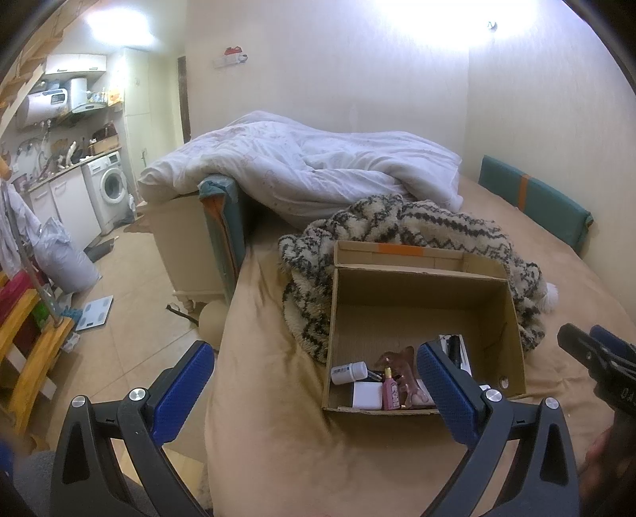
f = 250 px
[request] From the camera, how far is the spot at (249, 369)? Report lengths in cm.
[reply] 36.8 cm.
[request] Is the spot at (179, 152) farther from the camera than the spot at (287, 331), or is it the other way around?
[reply] The spot at (179, 152).
[request] Any idea how far the spot at (287, 331) is from the spot at (306, 256)? Report lengths in cm.
[reply] 14.4 cm.
[request] Which of the spot at (306, 256) or the spot at (194, 112) is the shorter distance from the camera?
[reply] The spot at (306, 256).
[request] Looking at this photo, what's the depth of the spot at (392, 132)? Report lengths in cm.
[reply] 128.7 cm.
[request] Estimate the camera's range to the spot at (428, 293). Report lengths in cm.
[reply] 36.0 cm.
